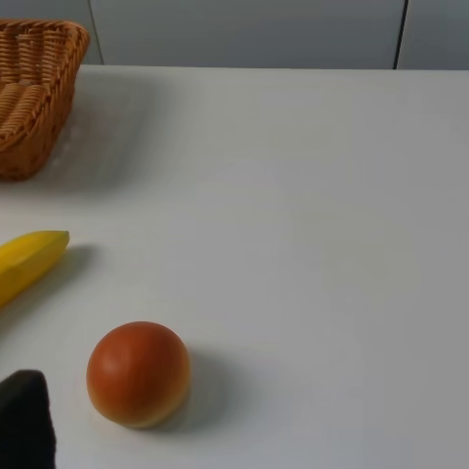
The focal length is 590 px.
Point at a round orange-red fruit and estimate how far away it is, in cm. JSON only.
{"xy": [139, 373], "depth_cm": 34.8}
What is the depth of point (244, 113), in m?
0.592
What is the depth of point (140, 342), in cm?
35.6
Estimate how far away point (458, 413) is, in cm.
39.0
